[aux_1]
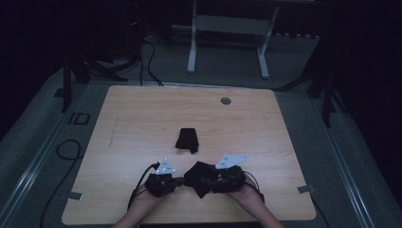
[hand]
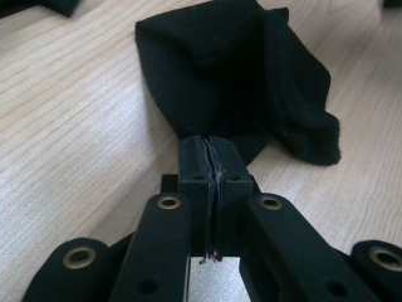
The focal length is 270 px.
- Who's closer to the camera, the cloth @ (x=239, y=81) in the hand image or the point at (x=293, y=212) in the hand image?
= point at (x=293, y=212) in the hand image
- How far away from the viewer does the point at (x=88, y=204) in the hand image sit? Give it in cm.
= 10.7
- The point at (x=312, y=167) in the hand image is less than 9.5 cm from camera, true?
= no
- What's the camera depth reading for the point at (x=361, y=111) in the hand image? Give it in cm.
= 18.1
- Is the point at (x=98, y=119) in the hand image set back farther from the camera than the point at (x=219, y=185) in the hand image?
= yes
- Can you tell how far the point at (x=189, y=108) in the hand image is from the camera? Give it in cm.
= 13.0
